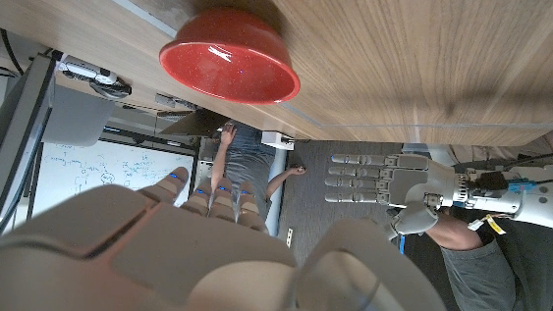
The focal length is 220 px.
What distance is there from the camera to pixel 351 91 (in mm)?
391

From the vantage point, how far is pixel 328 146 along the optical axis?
184.0cm

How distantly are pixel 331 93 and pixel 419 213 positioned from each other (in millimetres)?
238

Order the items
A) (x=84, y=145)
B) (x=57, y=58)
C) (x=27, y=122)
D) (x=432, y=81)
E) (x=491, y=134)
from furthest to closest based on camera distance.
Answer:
1. (x=84, y=145)
2. (x=491, y=134)
3. (x=57, y=58)
4. (x=27, y=122)
5. (x=432, y=81)

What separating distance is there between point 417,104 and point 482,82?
103mm

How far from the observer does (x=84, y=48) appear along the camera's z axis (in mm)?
357

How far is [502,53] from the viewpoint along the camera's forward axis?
0.812ft

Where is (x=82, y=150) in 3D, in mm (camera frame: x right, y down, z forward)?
(-1390, -31, 1507)

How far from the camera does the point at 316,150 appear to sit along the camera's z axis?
1888mm

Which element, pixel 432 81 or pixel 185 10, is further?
pixel 432 81

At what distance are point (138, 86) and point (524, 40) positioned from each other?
2.986ft

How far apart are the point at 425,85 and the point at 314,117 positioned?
267 millimetres

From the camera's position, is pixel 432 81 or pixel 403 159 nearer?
pixel 432 81

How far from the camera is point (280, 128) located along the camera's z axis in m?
0.762

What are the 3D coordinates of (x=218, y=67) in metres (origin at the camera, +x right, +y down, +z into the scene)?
(-0.082, -0.114, 0.306)

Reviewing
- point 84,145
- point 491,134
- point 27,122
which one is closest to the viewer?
point 27,122

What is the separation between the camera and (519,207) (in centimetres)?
31.9

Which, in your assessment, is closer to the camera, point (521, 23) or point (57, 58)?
point (521, 23)

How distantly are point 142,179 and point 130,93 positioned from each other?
4.076 feet

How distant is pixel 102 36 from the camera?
0.313 m

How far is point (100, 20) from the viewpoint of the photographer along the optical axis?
0.896 ft

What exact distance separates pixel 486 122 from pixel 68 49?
2.571 feet

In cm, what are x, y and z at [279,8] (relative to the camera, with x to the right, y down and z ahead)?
(0.2, -13.4, 22.1)
